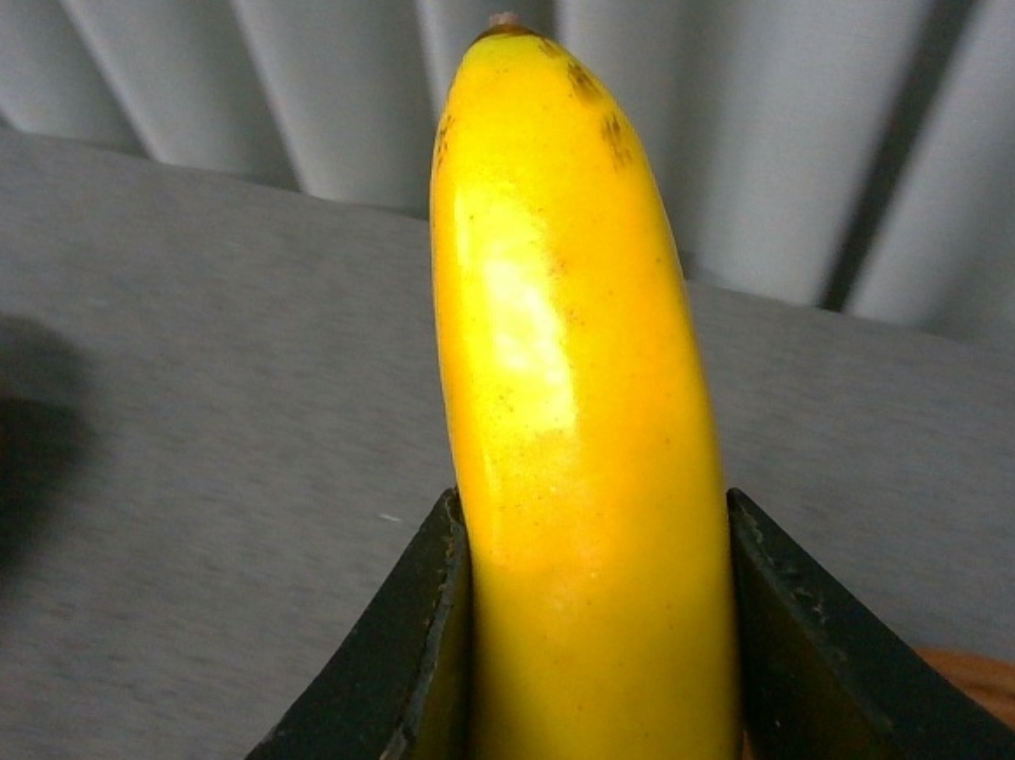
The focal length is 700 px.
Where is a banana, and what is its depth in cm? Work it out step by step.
Pixel: (582, 435)
Endpoints: (446, 403), (703, 382)
Apparent span = √((703 − 446)² + (403 − 382)²) = 258 px
Physical span ≈ 3.1 cm
Depth = focal length × physical span ÷ apparent span = 700 × 3.1 ÷ 258 = 8.4 cm
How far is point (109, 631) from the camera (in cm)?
30.6
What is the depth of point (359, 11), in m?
0.391
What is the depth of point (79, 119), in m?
0.556
